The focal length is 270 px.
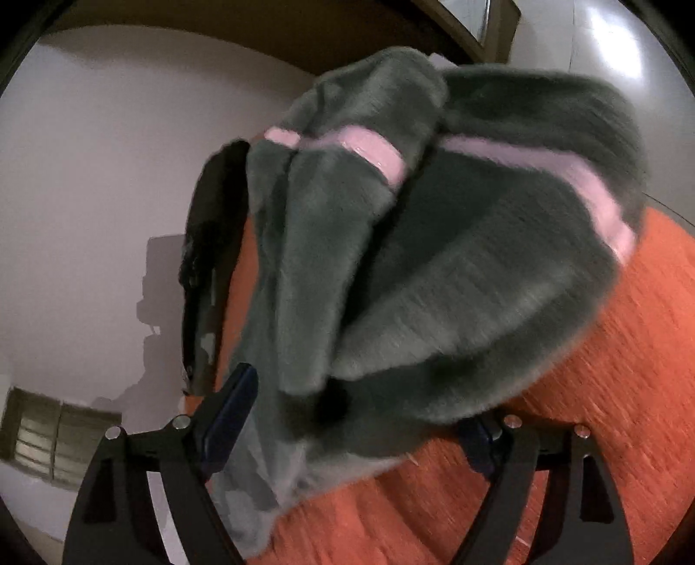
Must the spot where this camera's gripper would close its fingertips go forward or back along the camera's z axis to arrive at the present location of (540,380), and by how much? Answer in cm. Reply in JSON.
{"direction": "back", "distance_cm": 4.6}

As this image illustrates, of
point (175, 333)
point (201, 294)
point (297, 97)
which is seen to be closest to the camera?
point (201, 294)

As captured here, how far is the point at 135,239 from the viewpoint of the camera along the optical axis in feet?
2.63

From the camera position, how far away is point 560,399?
74mm

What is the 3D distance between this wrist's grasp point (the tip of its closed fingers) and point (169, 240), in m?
1.06

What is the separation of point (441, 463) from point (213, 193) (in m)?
0.53

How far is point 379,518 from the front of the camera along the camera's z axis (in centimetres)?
14.1

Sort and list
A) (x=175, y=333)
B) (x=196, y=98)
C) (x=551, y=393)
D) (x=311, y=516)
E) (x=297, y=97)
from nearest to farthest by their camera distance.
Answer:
(x=551, y=393), (x=311, y=516), (x=196, y=98), (x=297, y=97), (x=175, y=333)

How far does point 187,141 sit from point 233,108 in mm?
215

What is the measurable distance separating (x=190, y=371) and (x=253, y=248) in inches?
14.01

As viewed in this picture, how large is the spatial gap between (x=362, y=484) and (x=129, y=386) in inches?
58.87

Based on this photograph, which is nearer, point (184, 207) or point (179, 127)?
point (179, 127)

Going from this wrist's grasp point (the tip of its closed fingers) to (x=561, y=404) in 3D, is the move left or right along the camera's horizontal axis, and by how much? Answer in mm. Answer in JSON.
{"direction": "right", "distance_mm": 84}

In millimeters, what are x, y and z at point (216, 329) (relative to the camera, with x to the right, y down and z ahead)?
(-272, 74, 513)

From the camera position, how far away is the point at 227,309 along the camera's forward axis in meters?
0.50

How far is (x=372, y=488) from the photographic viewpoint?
0.15 m

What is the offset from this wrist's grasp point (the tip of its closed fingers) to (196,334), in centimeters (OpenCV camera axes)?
(-32.3, 5.1, 37.8)

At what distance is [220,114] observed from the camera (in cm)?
75.5

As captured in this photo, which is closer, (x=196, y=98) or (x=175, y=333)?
(x=196, y=98)

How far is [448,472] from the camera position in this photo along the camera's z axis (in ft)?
0.36

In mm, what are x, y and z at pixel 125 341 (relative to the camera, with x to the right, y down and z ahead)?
(-1043, 224, 925)

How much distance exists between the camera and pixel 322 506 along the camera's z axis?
19.7cm

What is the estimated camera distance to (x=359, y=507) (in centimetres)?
15.9

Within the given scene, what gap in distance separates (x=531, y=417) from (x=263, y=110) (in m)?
1.13

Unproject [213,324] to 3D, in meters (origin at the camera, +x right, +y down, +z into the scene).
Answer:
(-0.276, 0.063, 0.505)

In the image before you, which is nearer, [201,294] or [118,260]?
[201,294]

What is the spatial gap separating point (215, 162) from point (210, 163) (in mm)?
53
